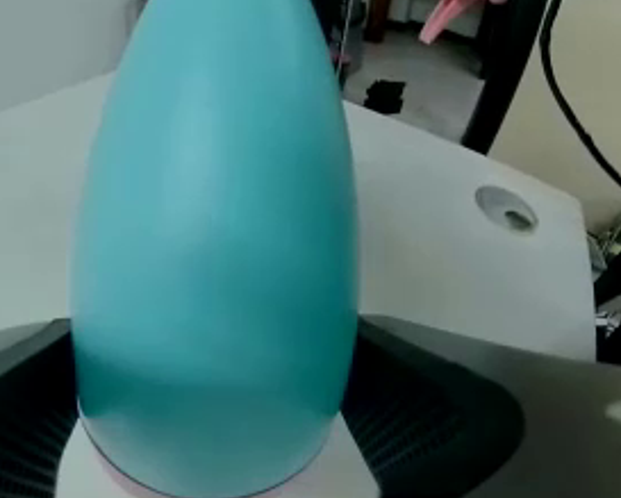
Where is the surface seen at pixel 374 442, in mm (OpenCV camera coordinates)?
(17, 46, 84)

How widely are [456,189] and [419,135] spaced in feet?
0.33

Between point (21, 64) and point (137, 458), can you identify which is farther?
point (21, 64)

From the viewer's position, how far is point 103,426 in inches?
2.85

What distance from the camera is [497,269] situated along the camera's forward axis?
27.0cm

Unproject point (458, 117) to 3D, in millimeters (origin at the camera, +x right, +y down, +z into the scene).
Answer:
(1090, -876, 2335)

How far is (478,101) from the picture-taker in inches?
71.35

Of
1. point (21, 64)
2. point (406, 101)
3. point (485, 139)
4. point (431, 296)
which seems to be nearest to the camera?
point (431, 296)

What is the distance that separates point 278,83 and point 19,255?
0.24 meters

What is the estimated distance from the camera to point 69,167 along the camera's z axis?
253 mm

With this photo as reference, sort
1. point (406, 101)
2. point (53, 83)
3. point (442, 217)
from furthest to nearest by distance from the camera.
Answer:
point (406, 101), point (53, 83), point (442, 217)

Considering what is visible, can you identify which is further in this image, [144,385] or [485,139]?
[485,139]

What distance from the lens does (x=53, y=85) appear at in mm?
800

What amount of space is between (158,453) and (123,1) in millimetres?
1318

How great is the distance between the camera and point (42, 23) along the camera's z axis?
25.48 inches

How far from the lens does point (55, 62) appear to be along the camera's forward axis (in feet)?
2.51

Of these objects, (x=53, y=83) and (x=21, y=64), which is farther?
(x=53, y=83)

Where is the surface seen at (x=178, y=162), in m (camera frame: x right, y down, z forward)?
(-0.021, -0.013, 0.050)

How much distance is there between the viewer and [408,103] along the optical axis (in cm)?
231.8

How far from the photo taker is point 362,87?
2.33m

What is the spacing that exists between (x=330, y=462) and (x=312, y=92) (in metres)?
0.16

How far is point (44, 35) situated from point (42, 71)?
0.396ft

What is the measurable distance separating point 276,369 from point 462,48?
466.0 cm
